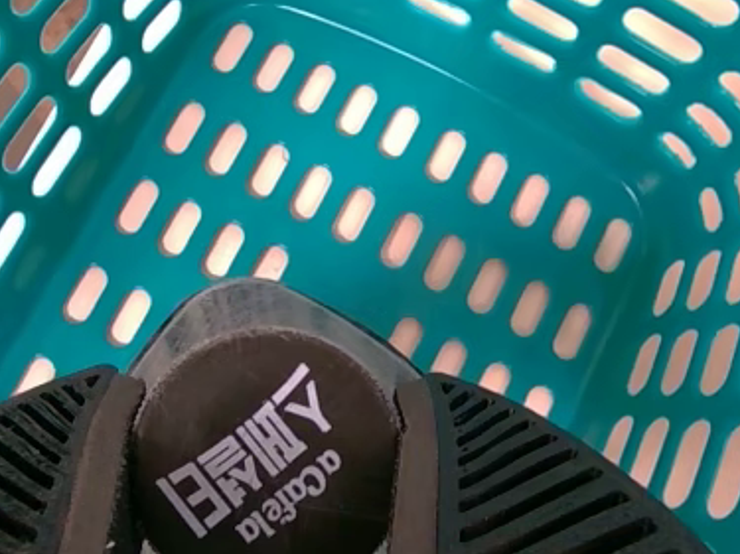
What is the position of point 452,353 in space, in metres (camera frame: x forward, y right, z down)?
(0.282, 0.030, 0.028)

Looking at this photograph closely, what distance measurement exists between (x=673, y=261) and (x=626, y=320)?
0.026 m

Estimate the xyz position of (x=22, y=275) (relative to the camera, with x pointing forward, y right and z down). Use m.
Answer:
(0.253, -0.117, -0.001)

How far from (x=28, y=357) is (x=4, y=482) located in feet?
0.616

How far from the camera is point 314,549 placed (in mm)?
105

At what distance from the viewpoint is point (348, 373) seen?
10.7 cm

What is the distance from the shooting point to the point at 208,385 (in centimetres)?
10.6

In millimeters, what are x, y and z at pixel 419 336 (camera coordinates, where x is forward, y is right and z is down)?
(282, 18, 22)

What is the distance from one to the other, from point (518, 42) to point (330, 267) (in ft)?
0.336

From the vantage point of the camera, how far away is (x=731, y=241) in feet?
0.819

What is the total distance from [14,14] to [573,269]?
20.4 centimetres

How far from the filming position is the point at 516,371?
28.3cm

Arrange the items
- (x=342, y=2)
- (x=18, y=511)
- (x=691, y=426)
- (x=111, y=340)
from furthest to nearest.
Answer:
1. (x=342, y=2)
2. (x=111, y=340)
3. (x=691, y=426)
4. (x=18, y=511)

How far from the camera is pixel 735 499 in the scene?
0.189m

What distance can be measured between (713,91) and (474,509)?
0.201m

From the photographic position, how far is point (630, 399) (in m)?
0.254

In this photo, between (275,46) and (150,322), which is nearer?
(150,322)

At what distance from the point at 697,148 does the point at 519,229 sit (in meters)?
0.065

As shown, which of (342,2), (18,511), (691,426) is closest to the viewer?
(18,511)

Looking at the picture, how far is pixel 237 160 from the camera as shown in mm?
288

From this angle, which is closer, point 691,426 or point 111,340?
point 691,426

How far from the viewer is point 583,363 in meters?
0.287
